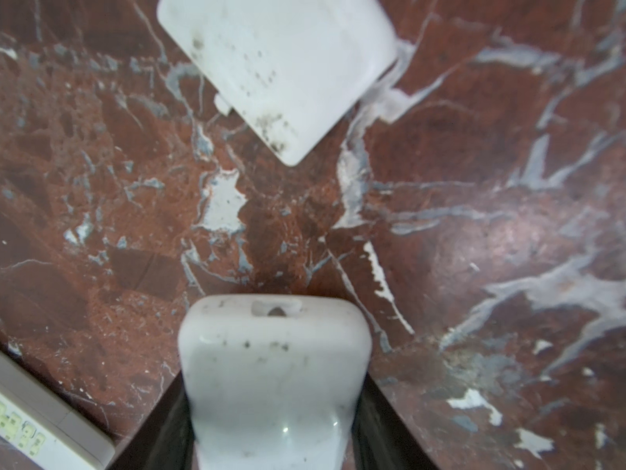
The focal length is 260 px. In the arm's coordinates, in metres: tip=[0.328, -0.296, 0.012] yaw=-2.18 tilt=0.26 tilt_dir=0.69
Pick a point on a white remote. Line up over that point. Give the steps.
White remote: at (22, 400)
Where the gripper would land: (275, 386)
Gap right in the image ≈ -0.148 m
Gap up in the image ≈ -0.054 m
Image right, in the arm's axes = (cos(yaw), sin(yaw)) = (cos(-2.18), sin(-2.18)) = (-0.572, -0.820)
Image up, in the arm's axes = (-sin(yaw), cos(yaw)) = (0.820, -0.572)
Move = gap right * image right + gap up * image up = -0.148 * (-0.572, -0.820) + (-0.054) * (0.820, -0.572) = (0.040, 0.152) m
New position = tip + move = (0.328, -0.296) + (0.040, 0.152) = (0.368, -0.144) m
Length of the move = sqrt(0.040^2 + 0.152^2) = 0.157 m
Lined up before moving (within 0.02 m)? 0.157 >= 0.02, so no
